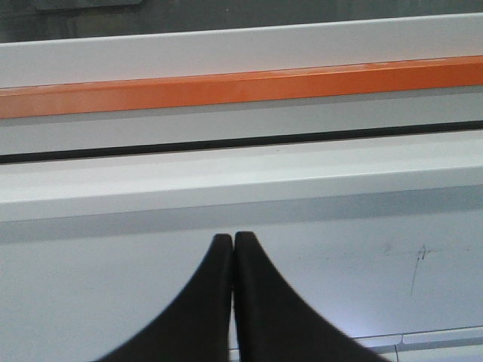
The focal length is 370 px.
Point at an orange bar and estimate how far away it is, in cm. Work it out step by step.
Location: (462, 71)
Endpoints: (240, 73), (242, 101)
Span in the image = sqrt((242 - 240)^2 + (101 - 73)^2) = 28 px
Actual span ≈ 2.4 cm
Depth = focal length * actual span / span in the image = 370 * 2.4 / 28 = 31.7 cm
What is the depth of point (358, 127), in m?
0.358
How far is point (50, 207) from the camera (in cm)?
31.1
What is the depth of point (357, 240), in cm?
35.3
